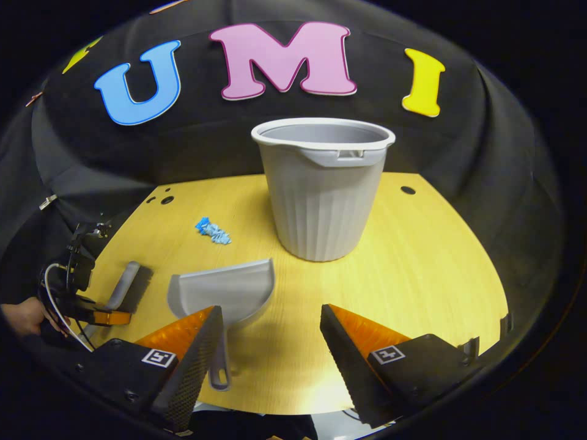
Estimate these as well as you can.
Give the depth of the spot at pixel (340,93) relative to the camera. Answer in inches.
15.9 inches
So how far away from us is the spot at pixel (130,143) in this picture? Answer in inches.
17.6 inches
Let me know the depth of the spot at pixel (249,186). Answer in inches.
23.8 inches
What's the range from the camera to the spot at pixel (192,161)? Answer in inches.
22.0 inches
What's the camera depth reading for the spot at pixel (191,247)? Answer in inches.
16.0 inches
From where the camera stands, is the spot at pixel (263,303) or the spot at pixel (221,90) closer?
the spot at pixel (263,303)
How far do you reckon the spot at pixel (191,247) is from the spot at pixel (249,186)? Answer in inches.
11.6 inches
